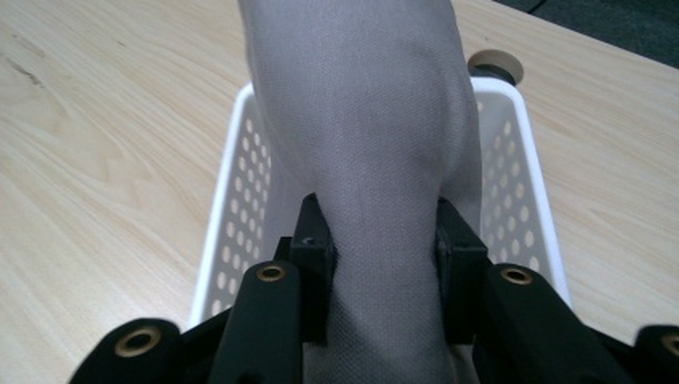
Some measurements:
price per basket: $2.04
Q1. Quick one: the spot at pixel (641, 138) nearer the lens than the white basket at (241, 200)? Return a boolean.
A1. false

Q2. If I drew a straight line from the spot at pixel (204, 255) to the white basket at (241, 200), how long would it be?
A2. 4.4 centimetres

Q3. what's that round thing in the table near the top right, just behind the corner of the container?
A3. it looks like a round cable hole in the tabletop with something dark in it.

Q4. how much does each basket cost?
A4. $2.04 each

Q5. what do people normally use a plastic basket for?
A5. it's normally used for storing or carrying small items.

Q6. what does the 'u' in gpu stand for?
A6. unit

Q7. Would you say the spot at pixel (372, 280) sits under 10 centimetres away from the camera? Return a boolean.
A7. true

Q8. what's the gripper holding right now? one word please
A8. cloth

